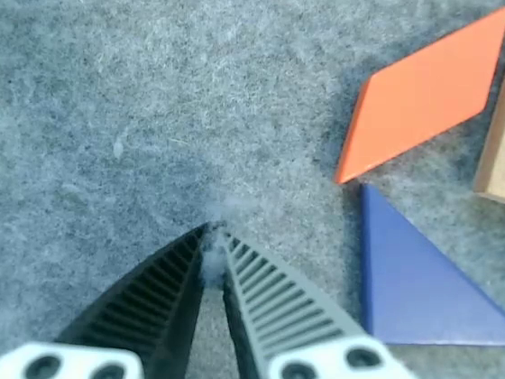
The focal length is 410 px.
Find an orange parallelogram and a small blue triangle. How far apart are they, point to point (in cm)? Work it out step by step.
Orange parallelogram: at (436, 87), depth ≈ 12.1 cm
Small blue triangle: at (420, 301), depth ≈ 11.7 cm
Gap in the image plane ≈ 6.2 cm
Depth gap = 12.1 - 11.7 = 0.4 cm
Total distance = sqrt(gap in the image plane^2 + depth gap^2) = sqrt(6.2^2 + 0.4^2) = 6.2 cm
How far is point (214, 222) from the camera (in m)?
0.132
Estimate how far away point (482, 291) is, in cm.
11.8
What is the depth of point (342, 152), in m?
0.125
